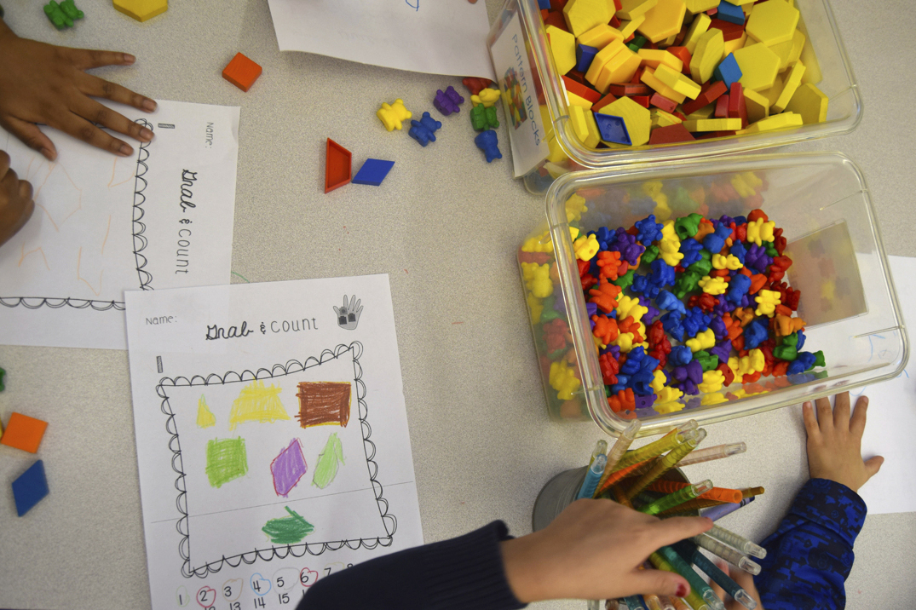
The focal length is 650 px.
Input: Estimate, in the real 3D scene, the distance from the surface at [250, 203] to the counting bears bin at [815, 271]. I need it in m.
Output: approx. 0.495 m
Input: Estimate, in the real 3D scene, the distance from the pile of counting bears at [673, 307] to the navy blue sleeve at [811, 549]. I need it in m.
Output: approx. 0.230 m
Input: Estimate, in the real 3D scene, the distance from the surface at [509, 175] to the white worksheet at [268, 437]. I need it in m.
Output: approx. 0.297 m
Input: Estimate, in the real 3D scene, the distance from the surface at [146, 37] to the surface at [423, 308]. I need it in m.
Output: approx. 0.313 m
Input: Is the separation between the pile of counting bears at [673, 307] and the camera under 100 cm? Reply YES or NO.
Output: YES
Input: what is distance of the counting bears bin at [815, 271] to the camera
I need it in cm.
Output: approx. 58.6 cm
